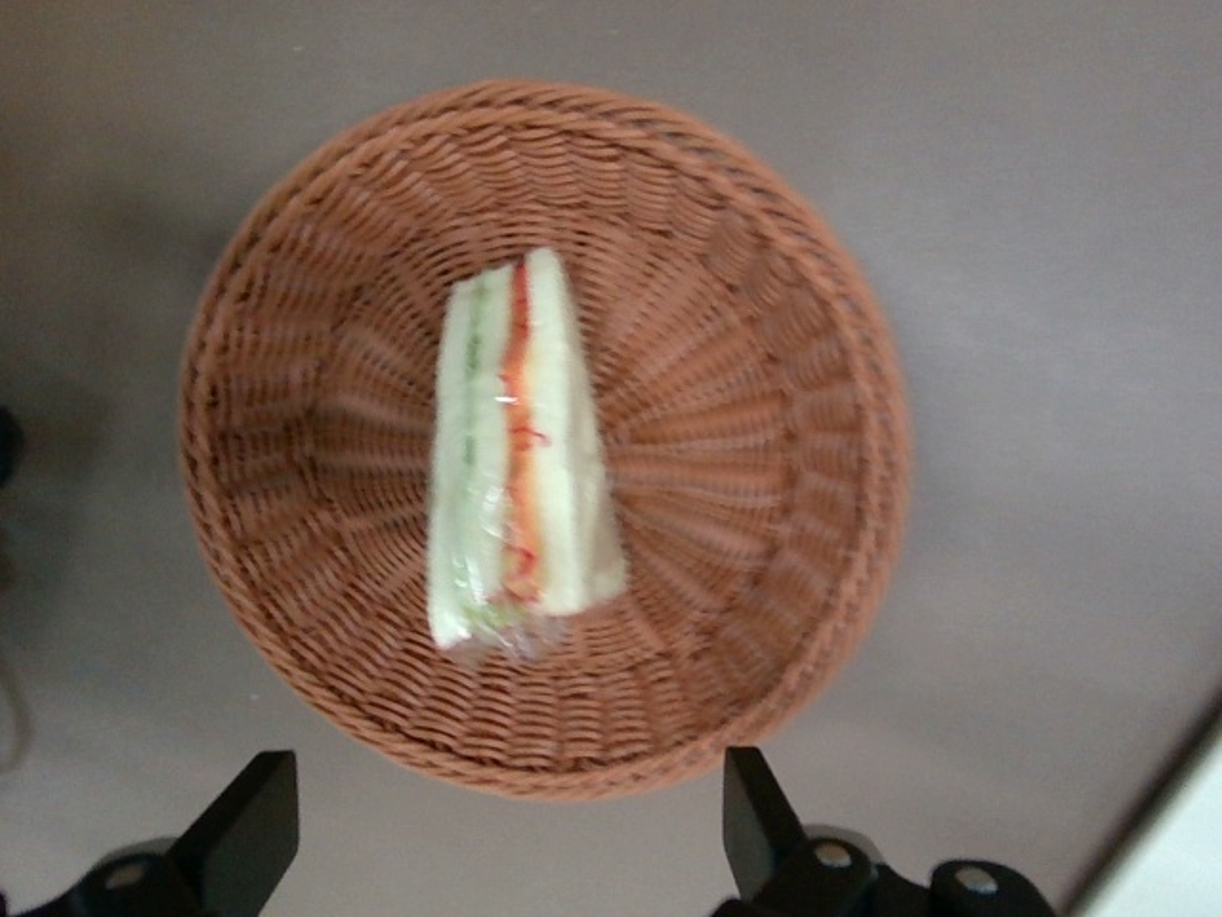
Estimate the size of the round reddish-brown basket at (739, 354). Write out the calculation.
Real size ≈ 28.9 cm
Edge pixels: (182, 440), (905, 440)
Size in pixels = 905 - 182 = 723 px
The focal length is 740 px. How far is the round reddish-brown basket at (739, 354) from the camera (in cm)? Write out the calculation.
Depth = focal length × real size / size in pixels = 740 × 28.9 / 723 = 29.6 cm
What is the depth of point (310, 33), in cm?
31.0
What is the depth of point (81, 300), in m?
0.348
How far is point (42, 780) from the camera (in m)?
0.424
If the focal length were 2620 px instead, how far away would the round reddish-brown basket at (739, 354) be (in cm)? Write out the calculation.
Depth = focal length × real size / size in pixels = 2620 × 28.9 / 723 = 104.7 cm
